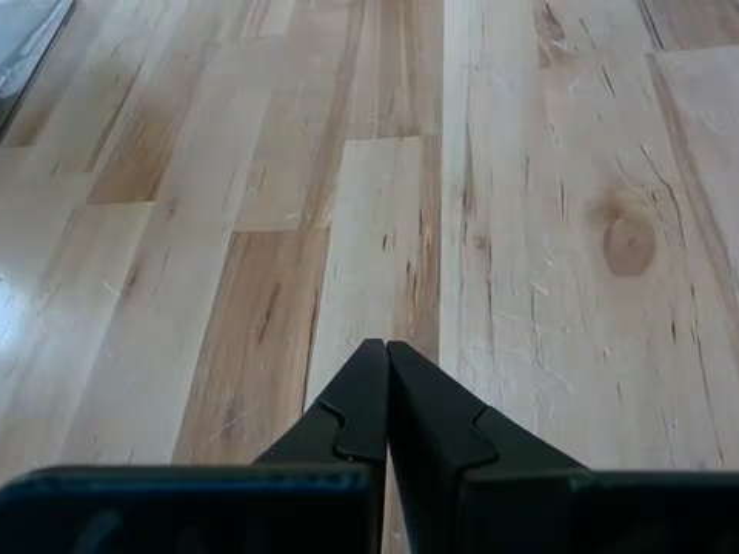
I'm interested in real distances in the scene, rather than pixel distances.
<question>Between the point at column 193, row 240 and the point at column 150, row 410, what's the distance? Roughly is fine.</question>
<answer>Somewhere around 0.08 m.</answer>
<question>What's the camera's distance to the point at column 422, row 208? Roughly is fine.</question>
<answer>The point at column 422, row 208 sits about 0.20 m away.</answer>
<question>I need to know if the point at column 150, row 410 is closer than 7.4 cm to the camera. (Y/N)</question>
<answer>N</answer>
